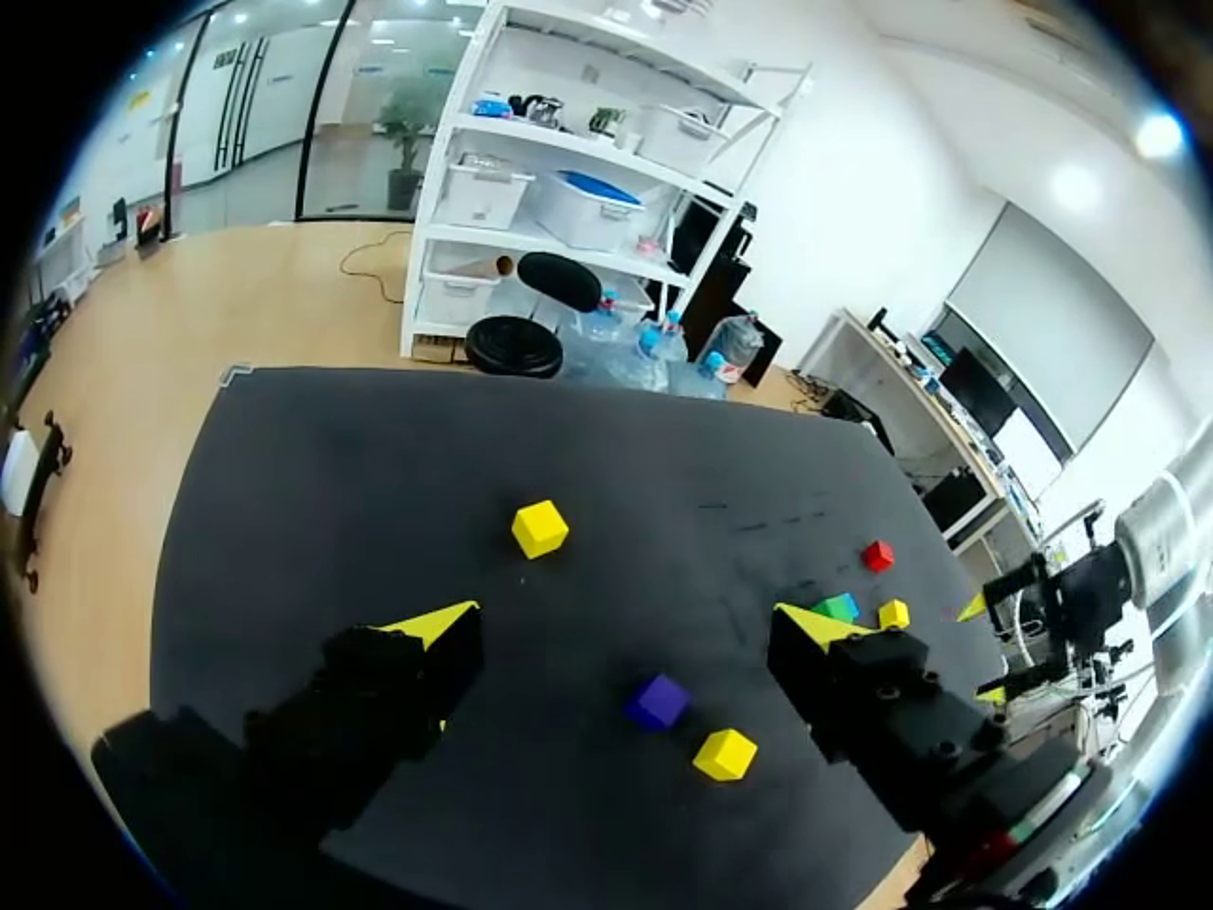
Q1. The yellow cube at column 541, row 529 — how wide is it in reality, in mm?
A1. 38mm

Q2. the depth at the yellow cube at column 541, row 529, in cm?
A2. 29.1cm

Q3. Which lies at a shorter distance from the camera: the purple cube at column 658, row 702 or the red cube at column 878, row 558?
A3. The purple cube

